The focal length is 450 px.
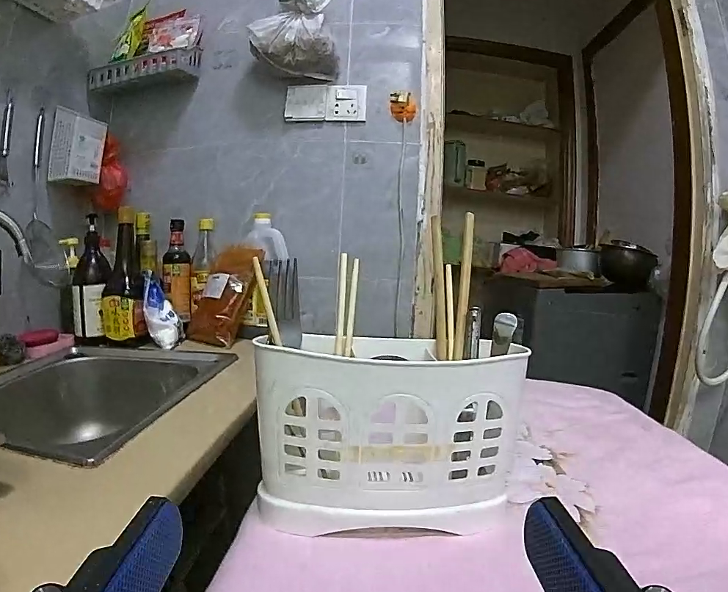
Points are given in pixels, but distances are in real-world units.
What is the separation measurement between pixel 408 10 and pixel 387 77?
0.192 m

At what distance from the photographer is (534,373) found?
129.4 centimetres

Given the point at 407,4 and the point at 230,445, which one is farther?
the point at 407,4

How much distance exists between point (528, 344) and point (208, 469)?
1.132m

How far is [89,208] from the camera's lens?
2.903 ft

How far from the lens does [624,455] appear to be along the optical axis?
1.337ft

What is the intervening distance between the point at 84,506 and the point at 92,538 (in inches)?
1.70

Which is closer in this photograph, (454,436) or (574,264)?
(454,436)

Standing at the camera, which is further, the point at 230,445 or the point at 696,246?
the point at 696,246

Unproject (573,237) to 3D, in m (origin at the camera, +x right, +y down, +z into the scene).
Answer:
(1.031, -0.322, 2.062)

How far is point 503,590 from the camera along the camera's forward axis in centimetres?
21.3

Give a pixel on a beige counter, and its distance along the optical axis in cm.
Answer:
[1, 529], 20.9 cm

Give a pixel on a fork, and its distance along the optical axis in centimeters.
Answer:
[289,301], 90.6 centimeters

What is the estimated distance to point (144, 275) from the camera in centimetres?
78.9

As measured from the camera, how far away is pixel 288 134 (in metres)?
0.929

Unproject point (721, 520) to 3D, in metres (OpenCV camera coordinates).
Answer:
(0.318, 0.175, 0.264)

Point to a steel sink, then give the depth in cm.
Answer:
[89,396], 68.5 cm

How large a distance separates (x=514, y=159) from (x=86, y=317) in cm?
209.2

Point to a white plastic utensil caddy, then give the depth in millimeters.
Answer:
(390,437), 267 millimeters

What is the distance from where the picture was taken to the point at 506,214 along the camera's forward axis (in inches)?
87.56

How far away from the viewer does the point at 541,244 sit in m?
2.077
